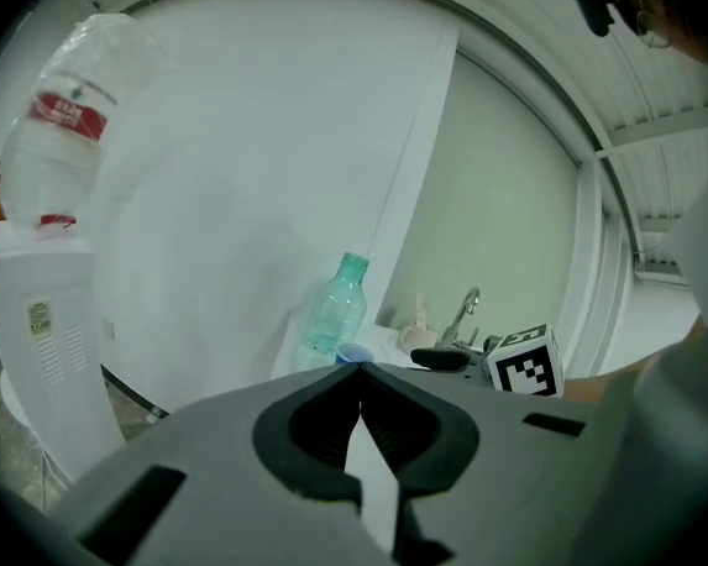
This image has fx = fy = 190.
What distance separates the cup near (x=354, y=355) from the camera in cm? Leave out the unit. 33.4
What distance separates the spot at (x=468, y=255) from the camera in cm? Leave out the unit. 78.8
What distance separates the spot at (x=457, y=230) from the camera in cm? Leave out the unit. 76.1
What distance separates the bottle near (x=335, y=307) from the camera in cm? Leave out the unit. 40.9
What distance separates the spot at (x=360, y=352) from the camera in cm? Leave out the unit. 34.0
